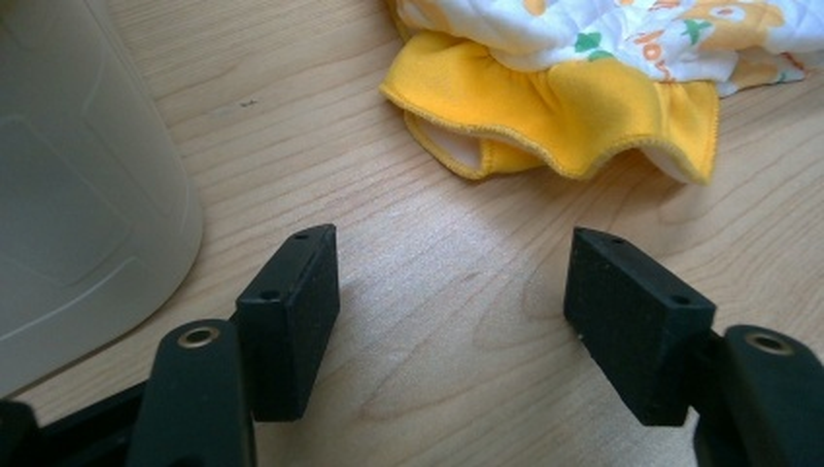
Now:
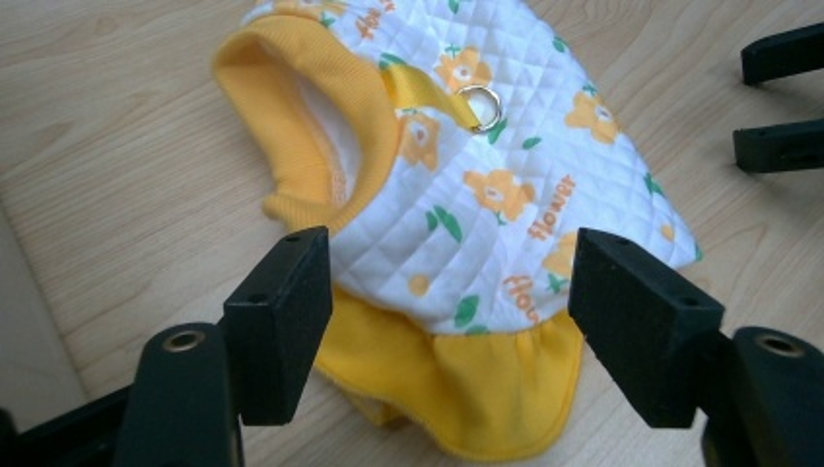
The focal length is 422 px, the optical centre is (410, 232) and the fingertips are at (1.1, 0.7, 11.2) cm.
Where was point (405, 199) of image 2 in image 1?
out of view
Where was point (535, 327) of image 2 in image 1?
[665, 82]
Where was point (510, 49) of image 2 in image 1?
out of view
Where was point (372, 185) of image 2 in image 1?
out of view
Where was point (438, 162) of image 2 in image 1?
out of view
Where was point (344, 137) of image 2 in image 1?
out of view
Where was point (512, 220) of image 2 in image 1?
[627, 5]
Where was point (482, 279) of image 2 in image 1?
[604, 24]
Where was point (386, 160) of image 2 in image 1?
out of view
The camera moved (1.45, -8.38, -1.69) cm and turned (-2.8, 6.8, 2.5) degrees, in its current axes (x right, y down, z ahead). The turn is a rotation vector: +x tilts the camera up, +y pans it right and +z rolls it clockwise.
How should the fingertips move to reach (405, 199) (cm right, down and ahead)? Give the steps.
Same point in image 1: out of view, so can't triangulate
Depth ≈ 13.4 cm
Right of the camera = (x - centre x) × depth / focal length = (405 - 410) × 13.4 / 422 = -0.2 cm
Down from the camera = (y - centre y) × depth / focal length = (199 - 232) × 13.4 / 422 = -1.0 cm
Offset = (right, down, depth) - fingertips = (-0.2, -1.0, 13.4) - (1.1, 0.7, 11.2) = (-1.3, -1.7, 2.2) cm
Would the fingertips close on that exact spot? no
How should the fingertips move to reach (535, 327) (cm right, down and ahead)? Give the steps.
Same point in image 1: (665, 82)
Lens distortion: small
Without the rotation = (665, 82) rotated by (2.8, -6.8, -2.5) degrees = (598, 59)
Parallax in y = 59 - 327 = -268 px
Pixels from centre = 59 - 232 = -173 px
Depth = (focal length × move down - pixels from centre × move ahead) / parallax = (422 × (-8.38) - (-173) × (-1.69)) / (-268) = (-3536.36 - 292.37) / (-268) = -3828.73 / (-268) = 14.3 cm
Right of the camera = (x - centre x) × depth / focal length = (535 - 410) × 14.3 / 422 = 4.2 cm
Down from the camera = (y - centre y) × depth / focal length = (327 - 232) × 14.3 / 422 = 3.2 cm
Offset = (right, down, depth) - fingertips = (4.2, 3.2, 14.3) - (1.1, 0.7, 11.2) = (3.1, 2.5, 3.1) cm
Would the fingertips close on that exact spot? no
